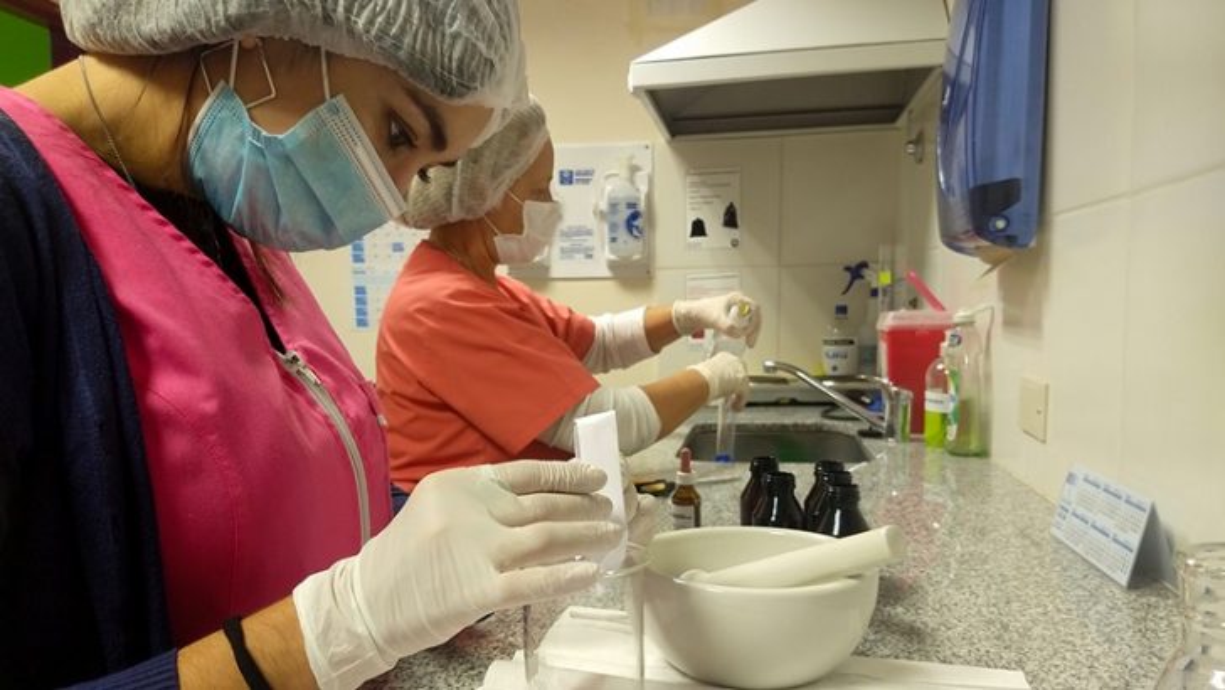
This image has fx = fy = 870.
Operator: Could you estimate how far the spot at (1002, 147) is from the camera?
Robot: 0.790m
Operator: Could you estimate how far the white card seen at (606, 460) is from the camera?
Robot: 0.479m
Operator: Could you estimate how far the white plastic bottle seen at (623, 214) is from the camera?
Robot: 1.550m
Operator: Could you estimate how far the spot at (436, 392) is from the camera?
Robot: 0.904m
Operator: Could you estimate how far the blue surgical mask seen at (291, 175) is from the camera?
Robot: 0.592m
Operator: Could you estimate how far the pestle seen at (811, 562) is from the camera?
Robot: 0.473m
